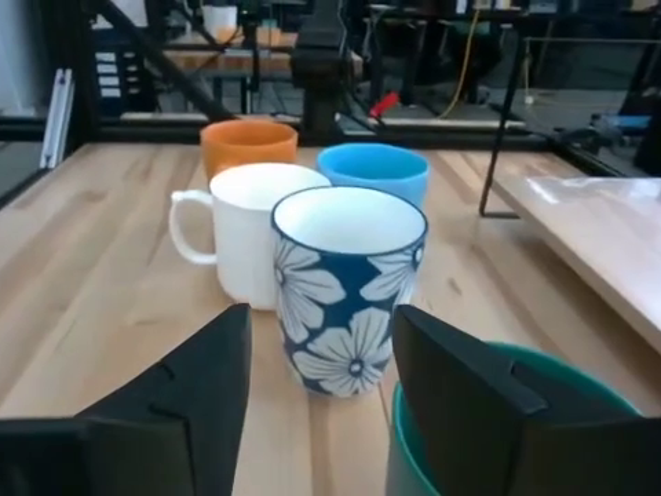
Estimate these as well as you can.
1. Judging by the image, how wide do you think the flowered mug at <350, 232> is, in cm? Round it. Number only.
7
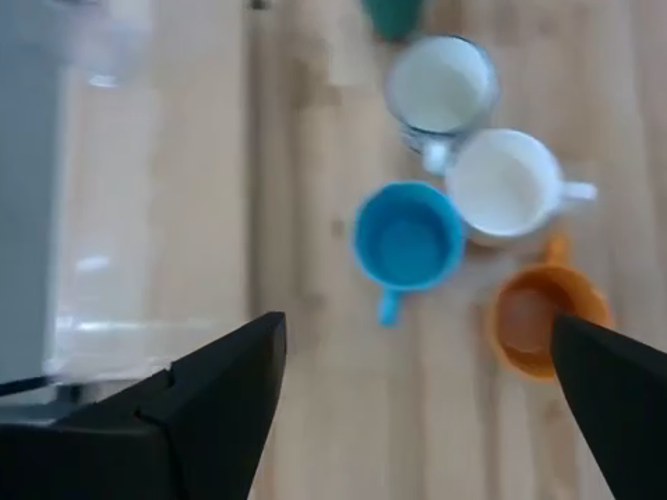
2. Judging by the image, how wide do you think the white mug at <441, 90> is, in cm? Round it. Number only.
8
